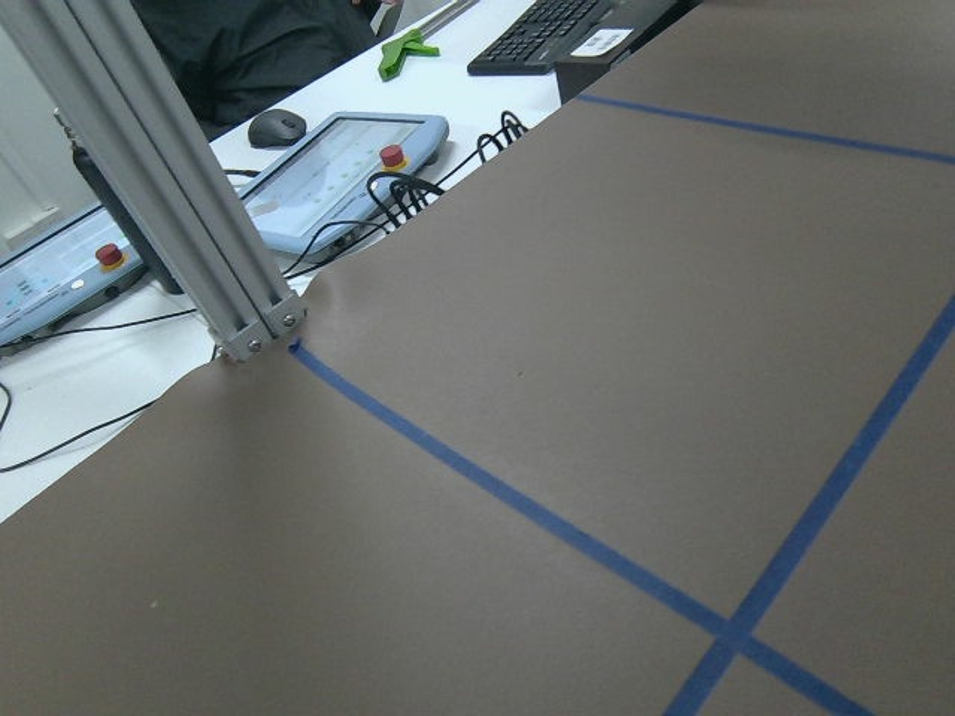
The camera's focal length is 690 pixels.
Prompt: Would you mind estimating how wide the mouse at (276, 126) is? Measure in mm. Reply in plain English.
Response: The breadth of the mouse at (276, 126) is about 88 millimeters.

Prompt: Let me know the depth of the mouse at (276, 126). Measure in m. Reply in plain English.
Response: In this image, the depth of the mouse at (276, 126) is roughly 1.002 meters.

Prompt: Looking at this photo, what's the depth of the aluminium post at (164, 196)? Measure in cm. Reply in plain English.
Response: The aluminium post at (164, 196) lies at roughly 44.4 centimeters from the camera.

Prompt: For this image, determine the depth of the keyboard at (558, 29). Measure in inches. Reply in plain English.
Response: The keyboard at (558, 29) has a depth from the camera of 40.8 inches.

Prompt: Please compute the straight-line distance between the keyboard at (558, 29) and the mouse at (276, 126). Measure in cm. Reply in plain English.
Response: A straight line from the keyboard at (558, 29) to the mouse at (276, 126) would be 44.2 centimeters long.

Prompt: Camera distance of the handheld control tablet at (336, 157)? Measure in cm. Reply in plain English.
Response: The distance from the camera to the handheld control tablet at (336, 157) is 88.3 centimeters.

